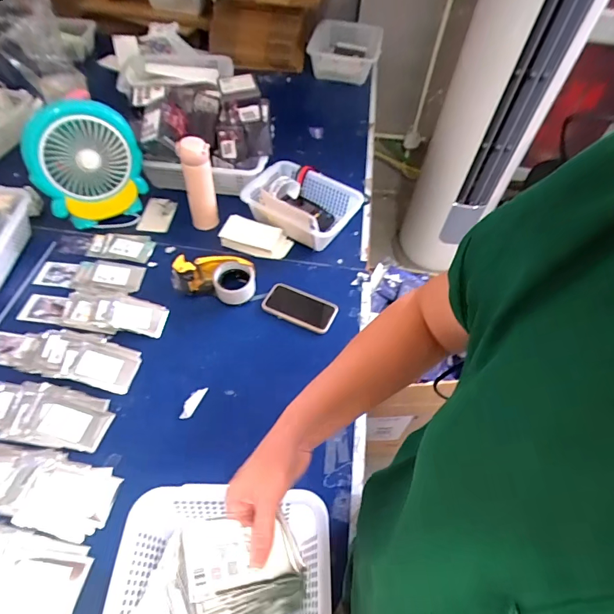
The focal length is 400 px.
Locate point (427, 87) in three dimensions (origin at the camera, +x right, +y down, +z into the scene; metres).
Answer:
(0.596, -1.089, 2.004)

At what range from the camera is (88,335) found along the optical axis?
0.802m

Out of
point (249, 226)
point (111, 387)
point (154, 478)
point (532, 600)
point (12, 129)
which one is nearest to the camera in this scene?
point (532, 600)

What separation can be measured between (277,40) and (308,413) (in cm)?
177.7

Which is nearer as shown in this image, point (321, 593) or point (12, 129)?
point (321, 593)

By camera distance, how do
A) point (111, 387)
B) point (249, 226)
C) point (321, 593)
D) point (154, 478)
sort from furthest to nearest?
1. point (249, 226)
2. point (111, 387)
3. point (154, 478)
4. point (321, 593)

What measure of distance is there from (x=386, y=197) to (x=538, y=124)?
111.4cm

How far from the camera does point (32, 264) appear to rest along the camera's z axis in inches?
37.39

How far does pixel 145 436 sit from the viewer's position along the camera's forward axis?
71.0 centimetres

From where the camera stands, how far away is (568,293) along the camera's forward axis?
0.695ft

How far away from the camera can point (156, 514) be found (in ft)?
1.820

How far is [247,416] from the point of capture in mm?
740

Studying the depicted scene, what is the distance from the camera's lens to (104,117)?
0.920m

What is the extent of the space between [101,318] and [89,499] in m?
0.347

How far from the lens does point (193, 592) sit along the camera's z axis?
0.336 metres

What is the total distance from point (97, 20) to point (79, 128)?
130.3 centimetres

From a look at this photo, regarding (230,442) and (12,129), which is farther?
(12,129)

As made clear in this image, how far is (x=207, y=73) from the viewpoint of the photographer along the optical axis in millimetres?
1479

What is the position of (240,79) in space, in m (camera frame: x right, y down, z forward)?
(-0.164, -0.559, 0.994)

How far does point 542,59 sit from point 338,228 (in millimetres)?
933

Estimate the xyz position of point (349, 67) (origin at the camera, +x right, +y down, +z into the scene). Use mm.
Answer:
(167, -952, 1604)

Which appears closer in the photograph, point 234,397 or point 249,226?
point 234,397

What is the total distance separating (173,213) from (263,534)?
92.7 centimetres
